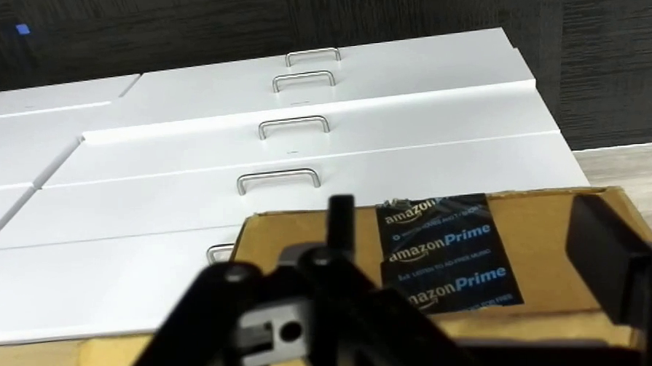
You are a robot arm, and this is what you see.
The camera is separated from point (x=250, y=308) by 10.9cm.
In camera coordinates, point (x=549, y=105) has a depth of 122.3cm.
Point (x=118, y=241) and point (x=459, y=12) differ in depth, and the closer of them is point (x=118, y=241).
